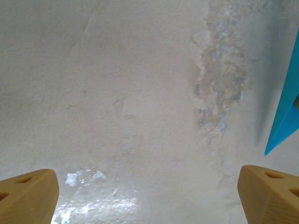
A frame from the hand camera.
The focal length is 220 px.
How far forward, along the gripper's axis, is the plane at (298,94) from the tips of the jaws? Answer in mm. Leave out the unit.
132

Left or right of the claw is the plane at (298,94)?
right

